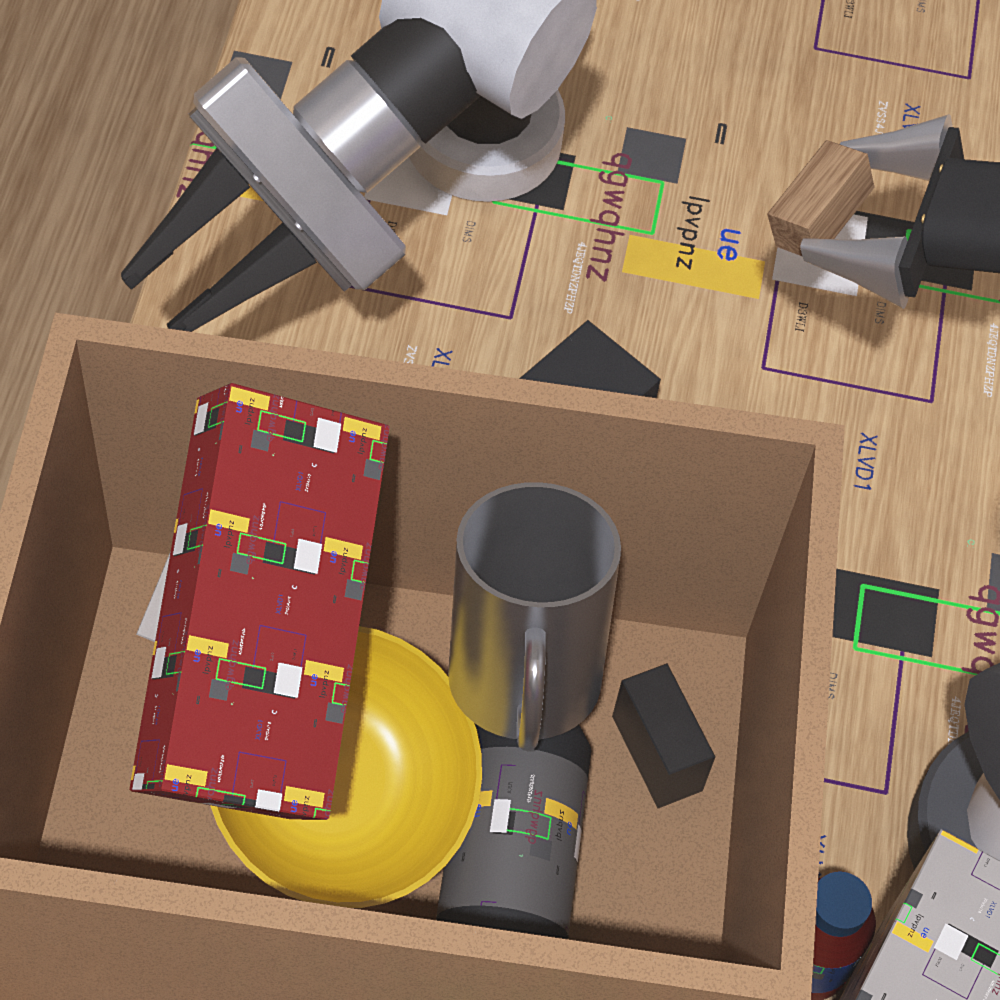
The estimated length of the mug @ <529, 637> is 13.2 cm.
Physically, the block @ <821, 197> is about 6.4 cm in length.
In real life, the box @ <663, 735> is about 7.5 cm long.
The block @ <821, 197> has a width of 3.5 cm.
